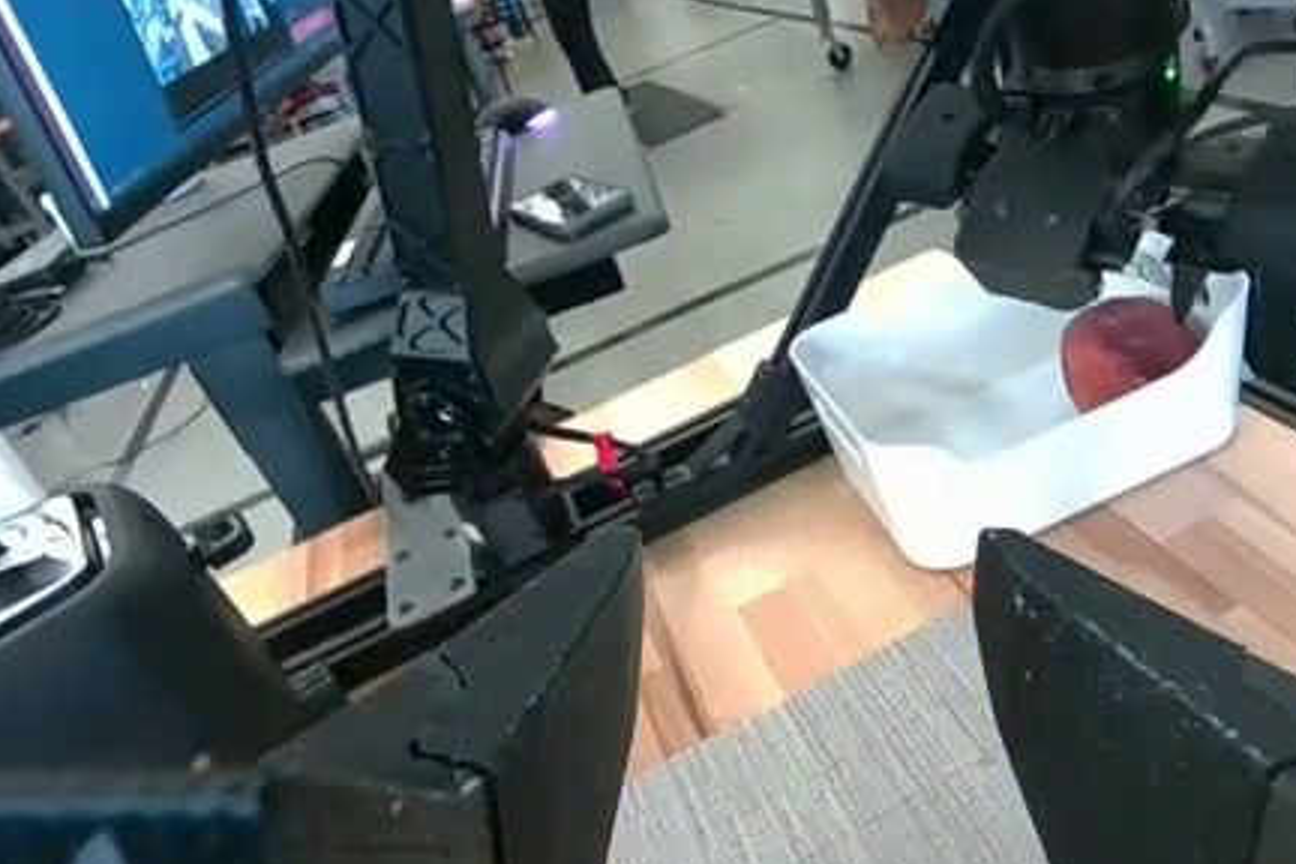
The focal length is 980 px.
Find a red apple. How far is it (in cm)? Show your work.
Position in the image: (1129, 346)
Edge pixels: (1066, 372), (1173, 318)
Span in pixels = √((1173 - 1066)² + (372 - 318)²) = 120 px
Real span ≈ 5.5 cm
Distance from the camera = focal length · real span / span in pixels = 980 · 5.5 / 120 = 44.9 cm
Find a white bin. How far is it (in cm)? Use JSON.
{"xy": [964, 400], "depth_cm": 55.8}
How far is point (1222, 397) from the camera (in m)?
0.454
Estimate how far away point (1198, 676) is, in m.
0.070
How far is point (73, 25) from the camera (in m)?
0.641
